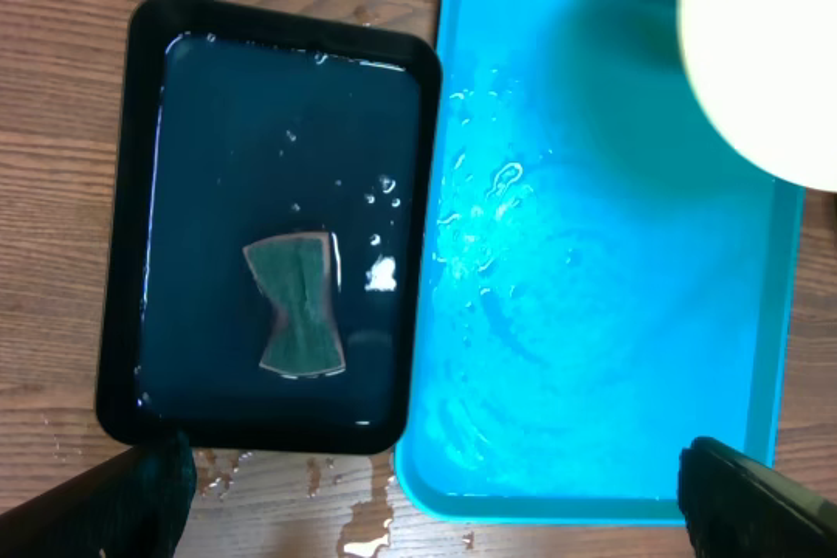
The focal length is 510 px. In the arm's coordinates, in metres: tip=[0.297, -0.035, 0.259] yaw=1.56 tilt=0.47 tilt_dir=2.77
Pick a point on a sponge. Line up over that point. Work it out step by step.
Sponge: at (287, 258)
Going straight down, the gripper lands at: (372, 321)
Gap right in the picture ~ -0.054 m
Gap up in the picture ~ 0.043 m
Picture right, in the arm's axes = (cos(yaw), sin(yaw)) = (cos(1.56), sin(1.56)) = (0.011, 1.000)
Picture up, in the arm's axes = (-sin(yaw), cos(yaw)) = (-1.000, 0.011)
Move = gap right * picture right + gap up * picture up = -0.054 * (0.011, 1.000) + 0.043 * (-1.000, 0.011) = (-0.044, -0.054) m
New position = tip + move = (0.297, -0.035) + (-0.044, -0.054) = (0.253, -0.089) m
Length of the move = sqrt((-0.044)**2 + (-0.054)**2) = 0.070 m
Lined up before the move (within 0.02 m)? 0.070 >= 0.02, so no
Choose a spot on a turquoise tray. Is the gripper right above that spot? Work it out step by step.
Turquoise tray: at (611, 242)
Going straight down, the gripper lands at: (372, 321)
Gap right in the picture ~ 0.181 m
Gap up in the picture ~ 0.059 m
Picture right, in the arm's axes = (cos(yaw), sin(yaw)) = (cos(1.56), sin(1.56)) = (0.011, 1.000)
Picture up, in the arm's axes = (-sin(yaw), cos(yaw)) = (-1.000, 0.011)
Move = gap right * picture right + gap up * picture up = 0.181 * (0.011, 1.000) + 0.059 * (-1.000, 0.011) = (-0.057, 0.182) m
New position = tip + move = (0.297, -0.035) + (-0.057, 0.182) = (0.240, 0.147) m
Length of the move = sqrt((-0.057)**2 + 0.182**2) = 0.191 m
Lined up (within 0.02 m)? 0.191 >= 0.02, so no
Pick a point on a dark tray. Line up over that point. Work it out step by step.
Dark tray: at (262, 137)
Going straight down, the gripper lands at: (372, 321)
Gap right in the picture ~ -0.074 m
Gap up in the picture ~ 0.124 m
Picture right, in the arm's axes = (cos(yaw), sin(yaw)) = (cos(1.56), sin(1.56)) = (0.011, 1.000)
Picture up, in the arm's axes = (-sin(yaw), cos(yaw)) = (-1.000, 0.011)
Move = gap right * picture right + gap up * picture up = -0.074 * (0.011, 1.000) + 0.124 * (-1.000, 0.011) = (-0.125, -0.073) m
New position = tip + move = (0.297, -0.035) + (-0.125, -0.073) = (0.172, -0.108) m
Length of the move = sqrt((-0.125)**2 + (-0.073)**2) = 0.145 m
Lined up before the move (within 0.02 m)? 0.145 >= 0.02, so no
